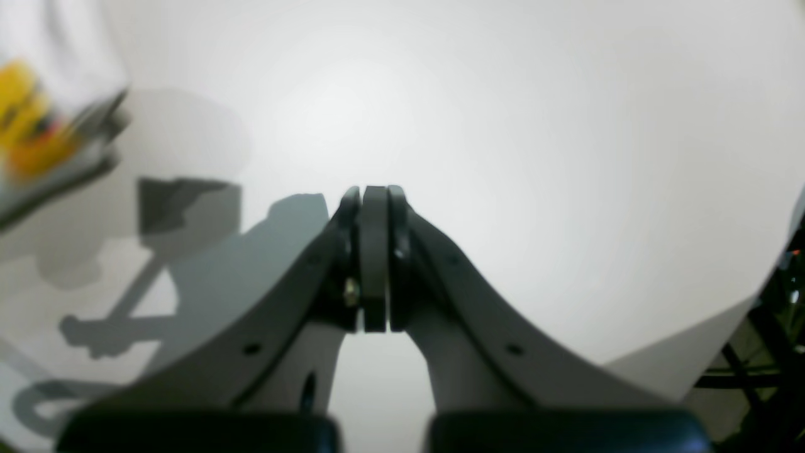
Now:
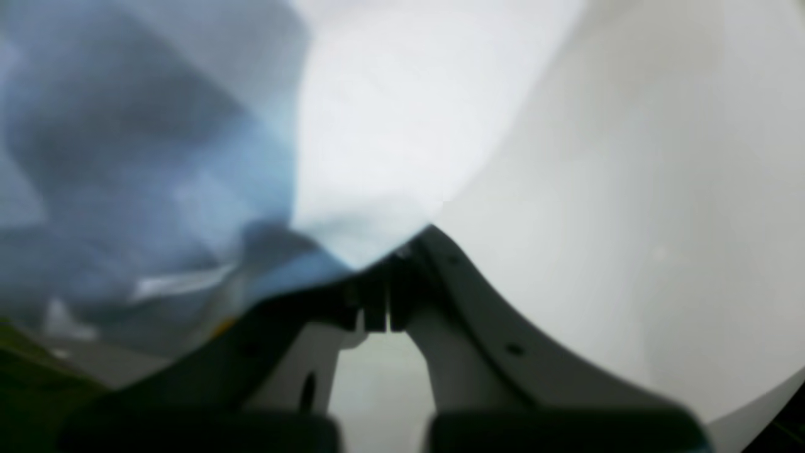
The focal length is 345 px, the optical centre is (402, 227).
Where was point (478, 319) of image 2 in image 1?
on the gripper
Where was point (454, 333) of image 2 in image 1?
on the gripper
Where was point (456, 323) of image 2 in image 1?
on the gripper
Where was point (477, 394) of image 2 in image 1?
on the gripper
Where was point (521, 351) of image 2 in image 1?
on the gripper
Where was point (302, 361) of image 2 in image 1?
on the gripper
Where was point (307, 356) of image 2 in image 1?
on the gripper
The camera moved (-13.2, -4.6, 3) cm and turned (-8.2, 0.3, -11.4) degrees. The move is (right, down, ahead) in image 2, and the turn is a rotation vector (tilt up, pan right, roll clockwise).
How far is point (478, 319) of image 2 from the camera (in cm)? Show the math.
In image 1: it moves with the camera, so can't triangulate
Depth ≈ 6.6 cm
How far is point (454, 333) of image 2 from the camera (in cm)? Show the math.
In image 1: it moves with the camera, so can't triangulate
Depth ≈ 6.8 cm
